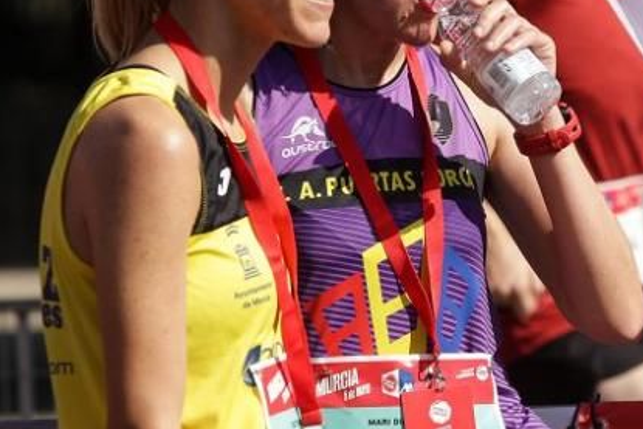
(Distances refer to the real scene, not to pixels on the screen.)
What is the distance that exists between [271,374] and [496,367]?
119cm

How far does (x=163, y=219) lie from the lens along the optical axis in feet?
17.3

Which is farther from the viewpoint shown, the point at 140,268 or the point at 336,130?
the point at 336,130

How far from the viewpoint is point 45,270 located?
5.51 m

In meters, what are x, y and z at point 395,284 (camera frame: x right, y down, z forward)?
(0.11, 0.10, 6.54)

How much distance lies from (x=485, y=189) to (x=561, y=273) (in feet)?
0.83

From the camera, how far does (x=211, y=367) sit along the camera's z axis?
555 centimetres

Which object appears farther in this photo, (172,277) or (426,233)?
(426,233)

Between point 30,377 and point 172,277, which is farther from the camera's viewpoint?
point 30,377

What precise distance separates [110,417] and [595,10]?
16.0ft

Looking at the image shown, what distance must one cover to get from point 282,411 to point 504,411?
1089 mm

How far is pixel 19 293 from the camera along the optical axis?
26.5 meters

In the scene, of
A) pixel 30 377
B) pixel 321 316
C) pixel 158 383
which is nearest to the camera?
pixel 158 383

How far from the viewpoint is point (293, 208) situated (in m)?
6.44

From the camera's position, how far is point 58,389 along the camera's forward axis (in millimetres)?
5605

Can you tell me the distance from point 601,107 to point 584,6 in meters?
0.25

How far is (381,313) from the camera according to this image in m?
6.52

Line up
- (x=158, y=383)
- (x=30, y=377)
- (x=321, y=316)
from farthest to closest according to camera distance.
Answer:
(x=30, y=377), (x=321, y=316), (x=158, y=383)

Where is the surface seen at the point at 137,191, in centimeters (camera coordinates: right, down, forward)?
(-22, -3, 525)

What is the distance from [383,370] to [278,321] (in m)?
0.71

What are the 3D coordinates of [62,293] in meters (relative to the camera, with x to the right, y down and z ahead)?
(-0.31, 0.10, 5.46)

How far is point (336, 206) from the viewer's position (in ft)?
21.3

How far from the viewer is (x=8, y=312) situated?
37.4ft
